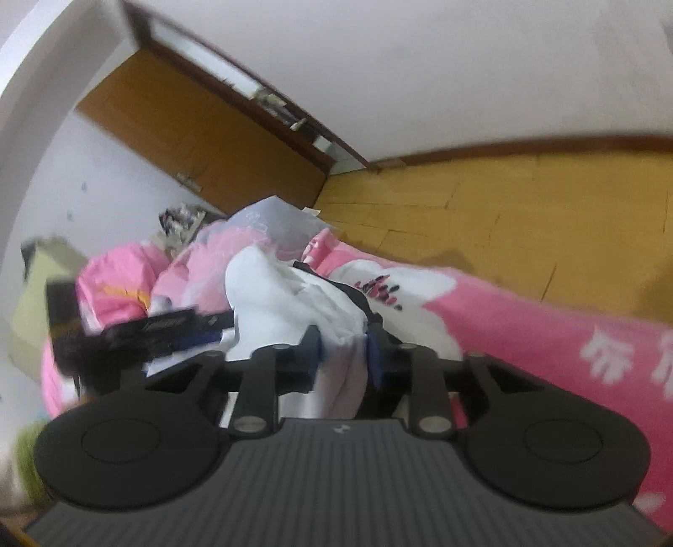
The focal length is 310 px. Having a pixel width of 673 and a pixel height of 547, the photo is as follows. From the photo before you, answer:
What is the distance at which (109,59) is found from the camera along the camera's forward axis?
1673mm

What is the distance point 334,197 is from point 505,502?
2154mm

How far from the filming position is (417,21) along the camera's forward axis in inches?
23.16

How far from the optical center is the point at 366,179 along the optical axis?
181.8cm

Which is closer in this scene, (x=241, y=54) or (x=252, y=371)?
(x=252, y=371)

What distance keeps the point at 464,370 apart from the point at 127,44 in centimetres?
306.6

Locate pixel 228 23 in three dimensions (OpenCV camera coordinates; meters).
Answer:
(-0.512, -1.066, 1.051)

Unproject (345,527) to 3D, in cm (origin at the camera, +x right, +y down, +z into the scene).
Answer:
(0.0, 3.8, 3.2)

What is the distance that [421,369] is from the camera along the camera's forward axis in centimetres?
8.0

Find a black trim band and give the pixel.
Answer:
[358,301]

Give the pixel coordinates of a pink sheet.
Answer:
(547, 336)

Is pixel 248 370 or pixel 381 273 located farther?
pixel 381 273

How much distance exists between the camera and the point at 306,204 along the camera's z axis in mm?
2314

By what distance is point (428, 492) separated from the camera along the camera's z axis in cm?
3.8

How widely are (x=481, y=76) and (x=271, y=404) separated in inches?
33.64

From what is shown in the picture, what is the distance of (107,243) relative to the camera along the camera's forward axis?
6.910 feet

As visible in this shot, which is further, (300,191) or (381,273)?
(300,191)

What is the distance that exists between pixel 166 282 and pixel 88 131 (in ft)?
7.54

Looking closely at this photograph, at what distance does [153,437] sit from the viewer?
4.6 centimetres
